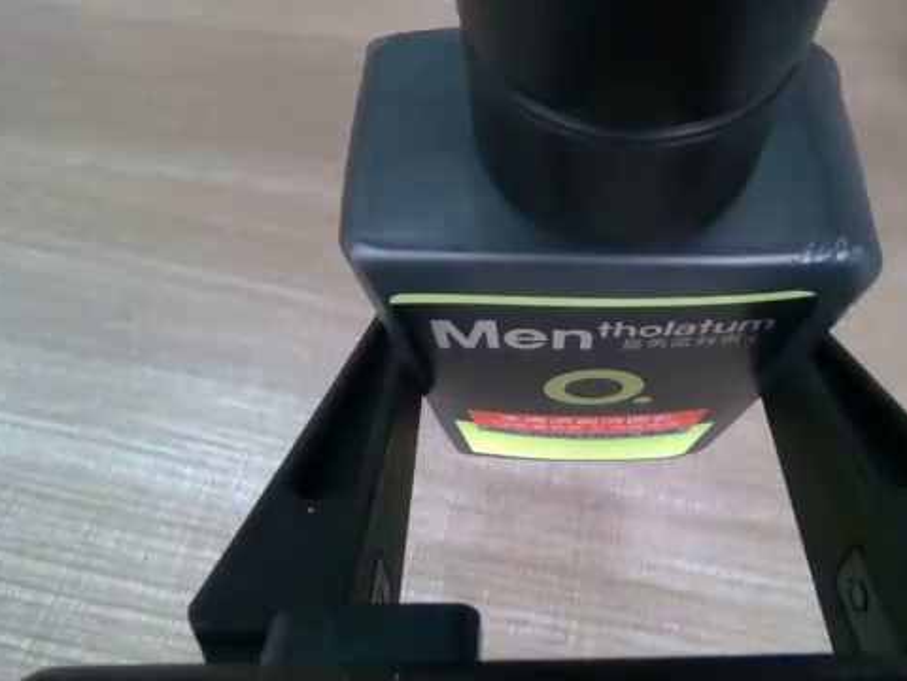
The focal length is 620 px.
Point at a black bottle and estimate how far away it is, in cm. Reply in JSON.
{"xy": [613, 246], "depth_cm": 7.2}
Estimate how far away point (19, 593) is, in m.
0.19
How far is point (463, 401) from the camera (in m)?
0.11
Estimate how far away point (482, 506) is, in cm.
20.6
